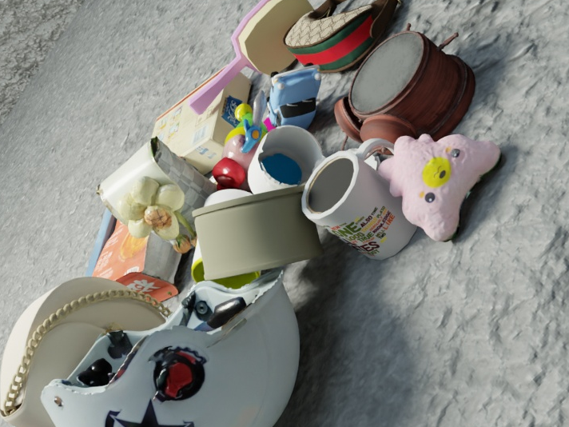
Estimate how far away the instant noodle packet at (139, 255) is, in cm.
111.4
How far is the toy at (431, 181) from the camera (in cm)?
66.9
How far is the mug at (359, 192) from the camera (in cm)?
71.8
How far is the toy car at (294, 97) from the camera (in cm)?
90.8
